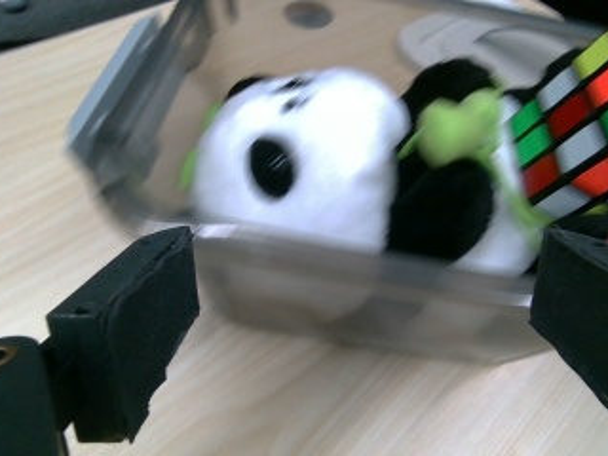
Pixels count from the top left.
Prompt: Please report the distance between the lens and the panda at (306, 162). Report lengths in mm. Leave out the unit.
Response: 168

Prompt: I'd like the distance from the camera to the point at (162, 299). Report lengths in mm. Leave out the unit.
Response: 80

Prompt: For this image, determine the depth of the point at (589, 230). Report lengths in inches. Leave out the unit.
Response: 5.9

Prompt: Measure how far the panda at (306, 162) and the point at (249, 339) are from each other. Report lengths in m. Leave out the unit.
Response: 0.119

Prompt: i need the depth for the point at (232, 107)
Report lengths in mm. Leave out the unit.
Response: 192

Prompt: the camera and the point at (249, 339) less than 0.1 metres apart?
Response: No

